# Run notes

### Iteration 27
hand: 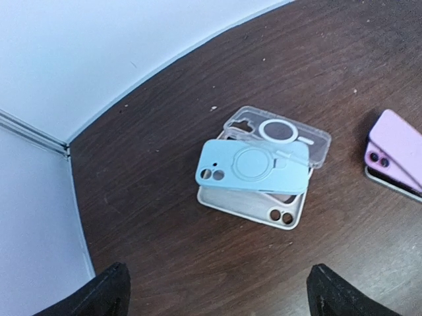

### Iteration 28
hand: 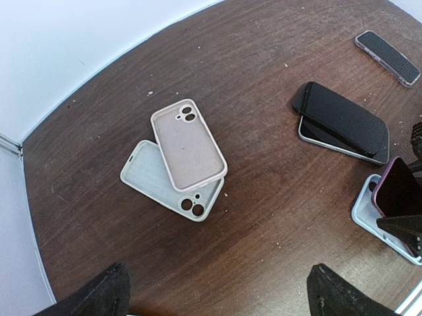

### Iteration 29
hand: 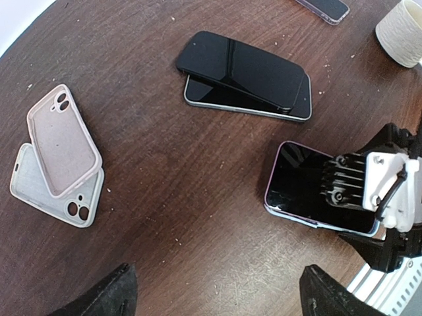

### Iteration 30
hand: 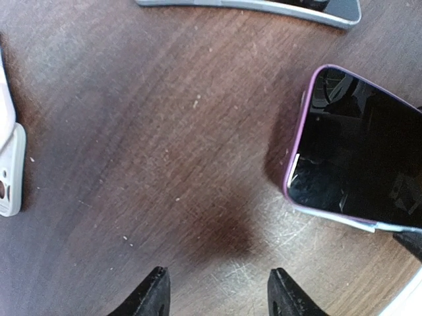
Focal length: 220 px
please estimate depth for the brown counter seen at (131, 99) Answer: 11.9 cm
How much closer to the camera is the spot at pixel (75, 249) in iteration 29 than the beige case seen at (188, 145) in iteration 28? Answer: 9.9 cm
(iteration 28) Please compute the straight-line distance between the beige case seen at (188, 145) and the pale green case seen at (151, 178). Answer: 7.3 cm
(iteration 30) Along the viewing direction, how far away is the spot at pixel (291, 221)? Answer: 11.9 cm
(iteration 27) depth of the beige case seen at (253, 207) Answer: 30.8 cm
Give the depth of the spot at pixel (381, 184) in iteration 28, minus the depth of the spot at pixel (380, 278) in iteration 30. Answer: 9.9 cm
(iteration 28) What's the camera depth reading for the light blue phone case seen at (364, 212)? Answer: 24.9 cm
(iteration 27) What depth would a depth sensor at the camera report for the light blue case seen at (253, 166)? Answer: 29.1 cm
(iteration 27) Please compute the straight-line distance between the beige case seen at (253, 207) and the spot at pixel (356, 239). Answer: 15.7 cm
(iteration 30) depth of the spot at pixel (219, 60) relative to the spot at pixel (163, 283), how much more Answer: 2.8 cm
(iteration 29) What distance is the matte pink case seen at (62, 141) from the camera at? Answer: 22.3 cm
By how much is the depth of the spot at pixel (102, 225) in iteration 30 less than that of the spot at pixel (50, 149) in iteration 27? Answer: 36.5 cm
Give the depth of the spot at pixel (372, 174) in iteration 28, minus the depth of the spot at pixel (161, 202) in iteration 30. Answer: 14.3 cm
